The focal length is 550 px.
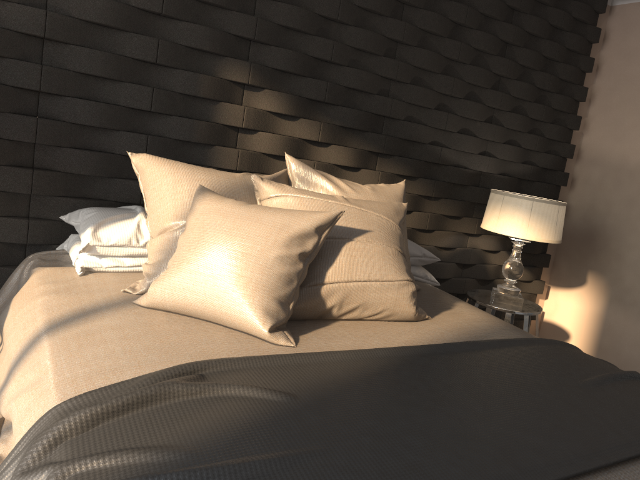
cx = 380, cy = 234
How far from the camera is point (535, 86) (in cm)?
357

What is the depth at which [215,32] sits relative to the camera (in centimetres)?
239

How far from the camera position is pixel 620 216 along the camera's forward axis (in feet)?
12.2

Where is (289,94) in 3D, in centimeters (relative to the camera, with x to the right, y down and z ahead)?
(-43, -67, 263)

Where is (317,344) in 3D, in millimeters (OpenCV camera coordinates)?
(-182, 319, 1591)

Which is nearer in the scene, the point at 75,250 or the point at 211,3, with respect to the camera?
the point at 75,250

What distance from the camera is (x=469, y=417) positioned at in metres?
1.26

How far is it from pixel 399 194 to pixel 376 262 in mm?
668

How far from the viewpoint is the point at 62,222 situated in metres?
2.24

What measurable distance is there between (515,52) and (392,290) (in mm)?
2183

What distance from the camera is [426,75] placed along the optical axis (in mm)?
3090

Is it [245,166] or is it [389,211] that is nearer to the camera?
[389,211]

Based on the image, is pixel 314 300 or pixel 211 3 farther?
pixel 211 3

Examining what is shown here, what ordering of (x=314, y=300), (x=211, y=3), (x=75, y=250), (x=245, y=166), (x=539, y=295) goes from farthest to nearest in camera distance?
(x=539, y=295)
(x=245, y=166)
(x=211, y=3)
(x=75, y=250)
(x=314, y=300)

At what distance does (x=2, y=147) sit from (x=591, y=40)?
3460 millimetres

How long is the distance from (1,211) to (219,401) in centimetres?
156

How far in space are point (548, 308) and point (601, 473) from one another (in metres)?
3.08

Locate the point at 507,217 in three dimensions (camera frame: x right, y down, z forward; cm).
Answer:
(69, -9, 300)

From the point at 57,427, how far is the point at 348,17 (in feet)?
7.48

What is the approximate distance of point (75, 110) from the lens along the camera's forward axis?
217cm

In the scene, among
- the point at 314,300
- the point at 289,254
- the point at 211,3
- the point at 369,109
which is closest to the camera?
the point at 289,254

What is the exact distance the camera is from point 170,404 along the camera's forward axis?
111 centimetres

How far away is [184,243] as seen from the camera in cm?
164
